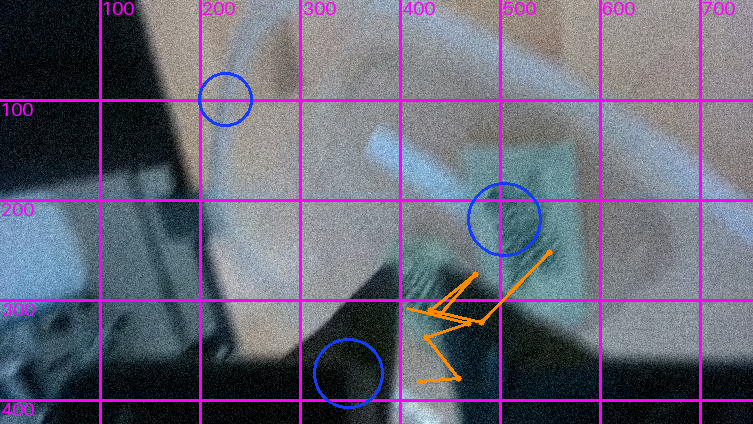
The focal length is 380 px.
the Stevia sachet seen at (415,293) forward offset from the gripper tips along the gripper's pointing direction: 0.031 meters.
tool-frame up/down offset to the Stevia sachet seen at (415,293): Down: 0.025 meters.
